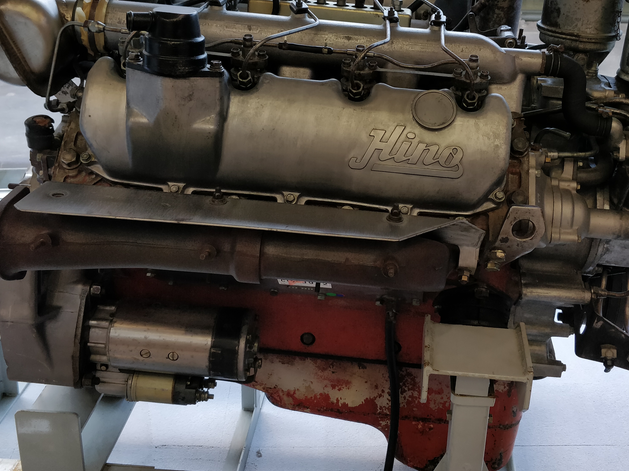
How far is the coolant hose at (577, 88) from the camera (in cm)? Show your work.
Opposite edges: (553, 50), (602, 137)
Real size ≈ 16.5 cm
Size in pixels = sqrt((602 - 553)^2 + (137 - 50)^2) = 100 px
Focal length ≈ 680 px
Depth = focal length * real size / size in pixels = 680 * 16.5 / 100 = 112.2 cm
